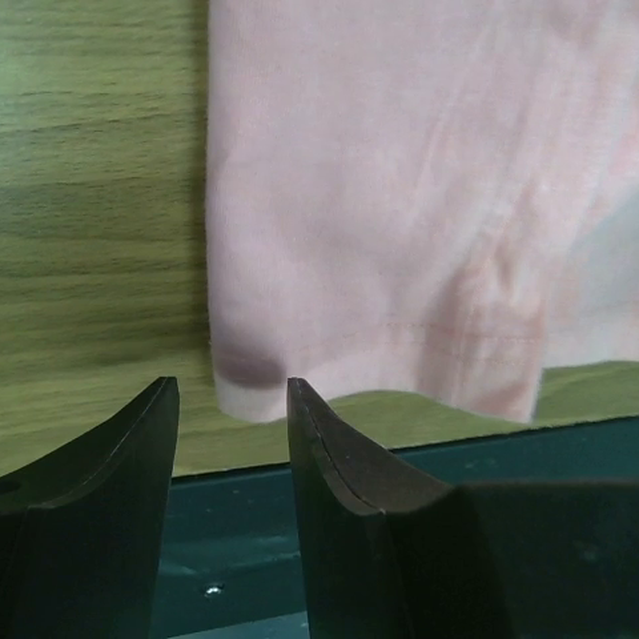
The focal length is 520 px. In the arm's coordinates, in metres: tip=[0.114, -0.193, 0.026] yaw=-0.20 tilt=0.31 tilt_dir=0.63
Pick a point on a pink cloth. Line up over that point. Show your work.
Pink cloth: pixel (442, 173)
Spot straight below the gripper: (222, 360)
Gap right in the picture ≈ 0.061 m
Gap up in the picture ≈ 0.054 m
Picture right, in the arm's axes = (cos(yaw), sin(yaw)) = (cos(-0.20), sin(-0.20)) = (0.980, -0.199)
Picture up, in the arm's axes = (-sin(yaw), cos(yaw)) = (0.199, 0.980)
Move = gap right × picture right + gap up × picture up = 0.061 × (0.980, -0.199) + 0.054 × (0.199, 0.980) = (0.071, 0.041) m
Goal = tip + move = (0.114, -0.193) + (0.071, 0.041) = (0.185, -0.152) m
Distance to move = √(0.071² + 0.041²) = 0.082 m
Lined up before the move (within 0.02 m)? 0.082 ≥ 0.02, so no
